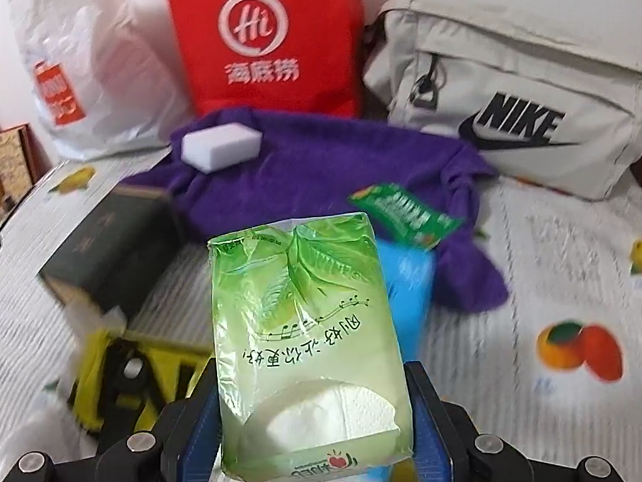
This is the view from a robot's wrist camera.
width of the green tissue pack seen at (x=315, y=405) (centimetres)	5
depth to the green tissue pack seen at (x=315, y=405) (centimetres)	9
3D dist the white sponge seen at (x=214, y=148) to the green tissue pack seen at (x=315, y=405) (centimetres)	36
